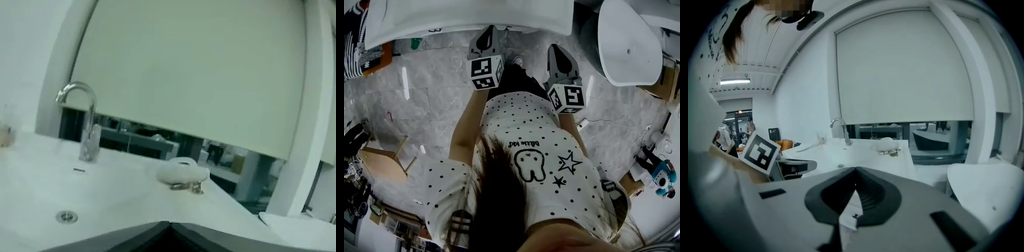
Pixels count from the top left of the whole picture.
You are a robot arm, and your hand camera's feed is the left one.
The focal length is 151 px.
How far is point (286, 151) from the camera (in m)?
1.002
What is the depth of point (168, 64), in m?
0.742
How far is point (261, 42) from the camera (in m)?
0.803
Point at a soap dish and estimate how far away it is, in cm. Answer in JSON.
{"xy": [180, 174], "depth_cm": 52.0}
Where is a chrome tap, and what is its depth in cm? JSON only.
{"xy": [90, 142], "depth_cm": 47.1}
